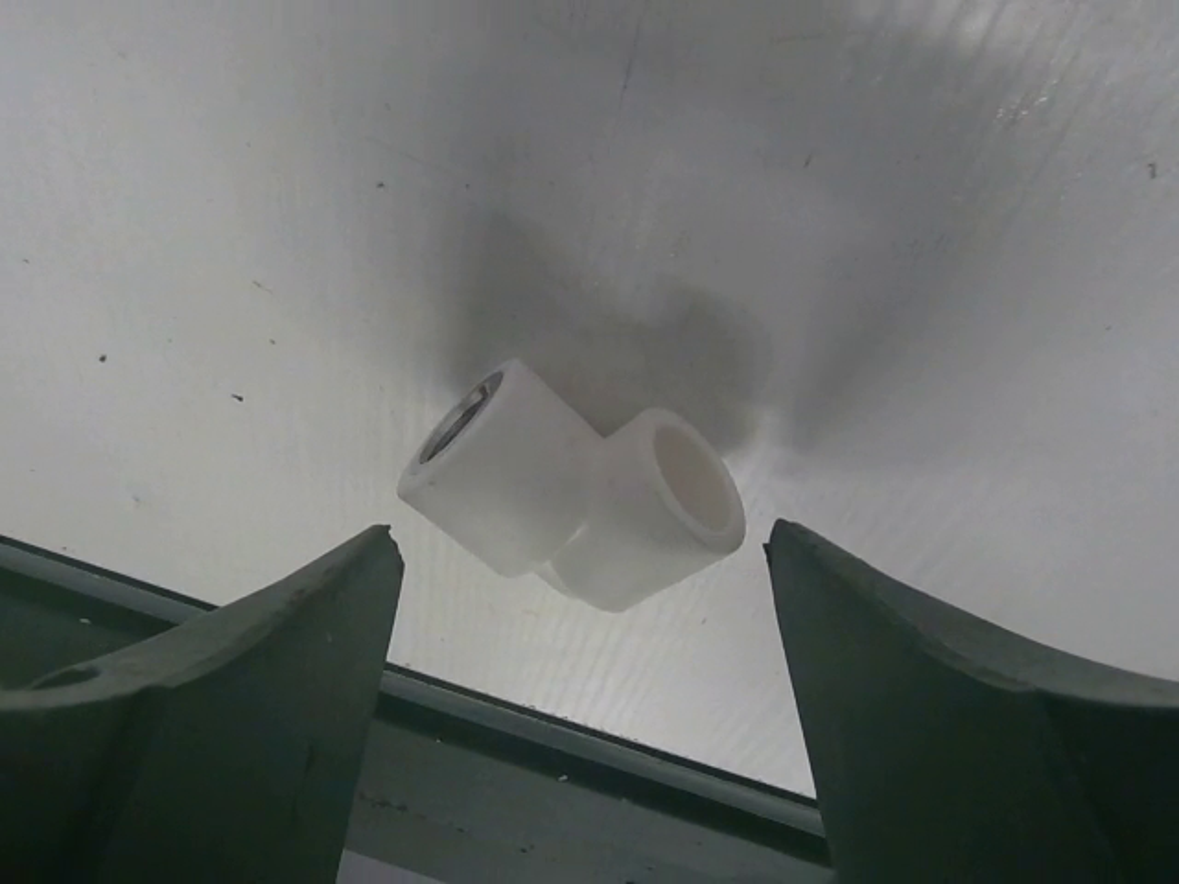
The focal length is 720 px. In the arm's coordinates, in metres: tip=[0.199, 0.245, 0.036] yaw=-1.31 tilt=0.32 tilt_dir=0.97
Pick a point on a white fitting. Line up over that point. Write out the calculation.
White fitting: pixel (616, 516)
Spot straight below the gripper: (584, 536)
Error right in the image ≈ 0.007 m
Error up in the image ≈ 0.012 m
Image right, in the arm's axes = (cos(yaw), sin(yaw)) = (cos(-1.31), sin(-1.31)) = (0.258, -0.966)
Image up, in the arm's axes = (-sin(yaw), cos(yaw)) = (0.966, 0.258)
Move = error right × image right + error up × image up = 0.007 × (0.258, -0.966) + 0.012 × (0.966, 0.258) = (0.013, -0.004) m
Target = tip + move = (0.199, 0.245) + (0.013, -0.004) = (0.212, 0.241) m
Distance to move = √(0.013² + (-0.004)²) = 0.014 m
Lined up already (within 0.02 m)? 0.014 < 0.02, so yes
